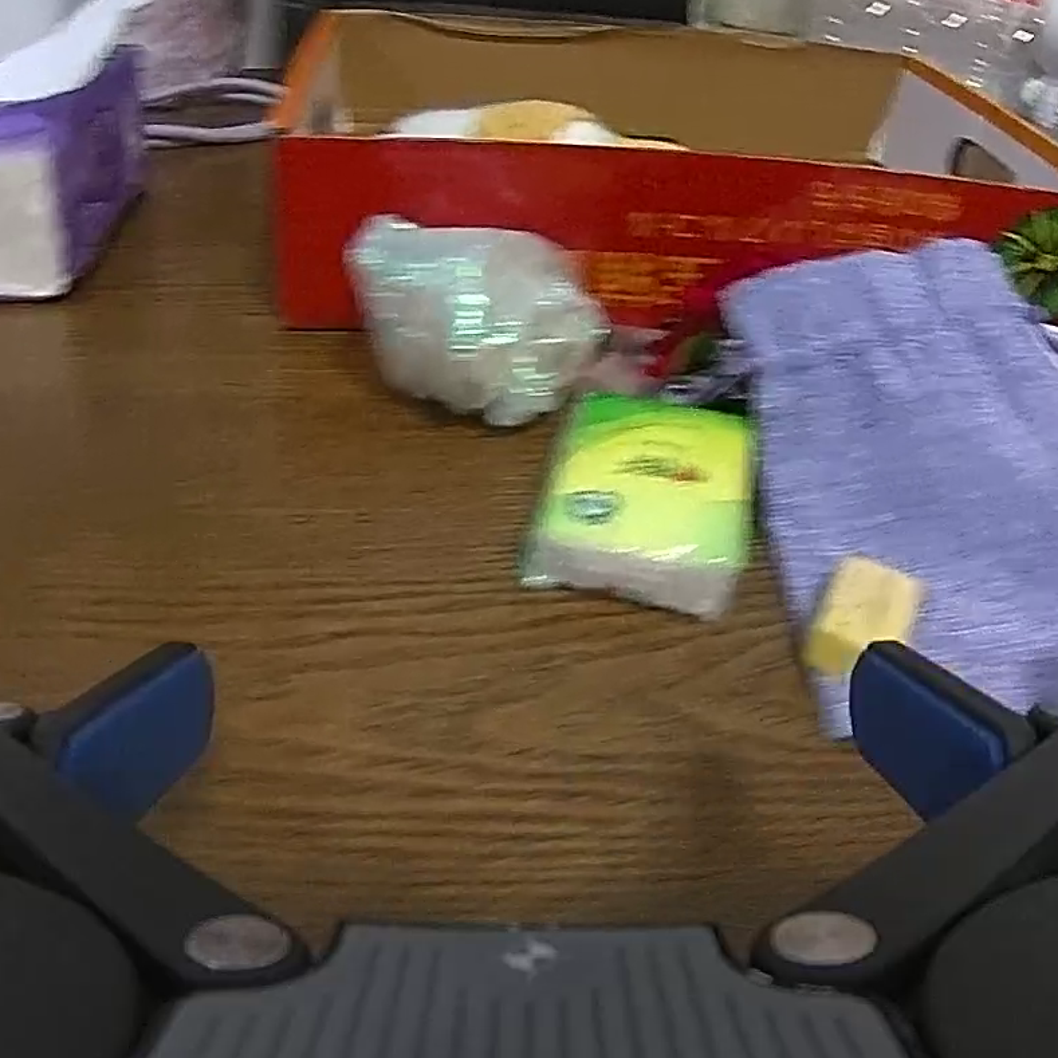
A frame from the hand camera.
the cardboard box at (782,130) or the green packet nearer camera = The green packet
the green packet grip opening = 52 millimetres
